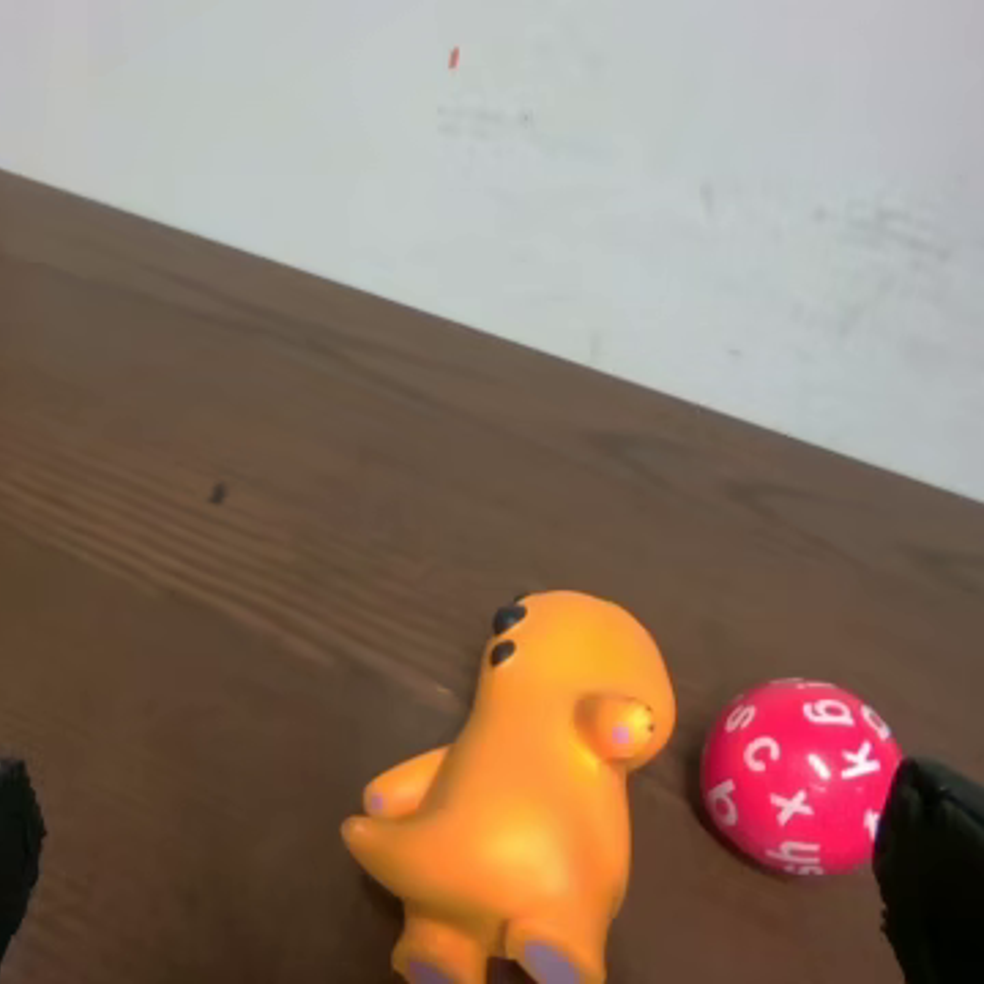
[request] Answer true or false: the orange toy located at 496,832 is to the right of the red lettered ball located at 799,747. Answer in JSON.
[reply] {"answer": "false"}
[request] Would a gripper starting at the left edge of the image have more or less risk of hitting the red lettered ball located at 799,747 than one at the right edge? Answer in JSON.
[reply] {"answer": "less"}
